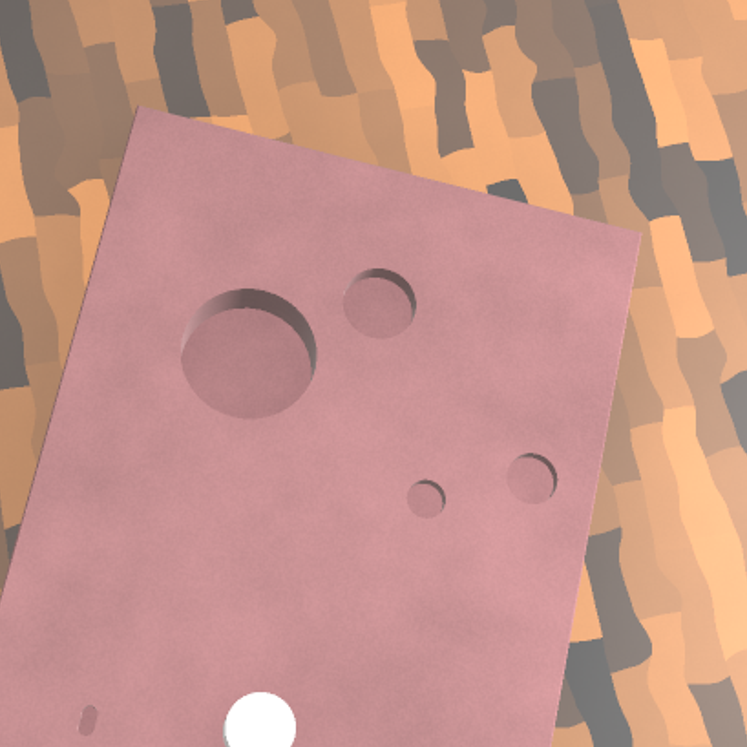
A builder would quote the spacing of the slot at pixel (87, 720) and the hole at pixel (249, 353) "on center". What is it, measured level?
10 centimetres
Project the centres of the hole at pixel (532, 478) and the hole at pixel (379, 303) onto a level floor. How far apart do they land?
6 centimetres
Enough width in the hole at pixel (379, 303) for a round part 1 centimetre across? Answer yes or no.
yes
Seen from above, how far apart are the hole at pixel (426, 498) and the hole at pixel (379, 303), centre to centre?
6 centimetres
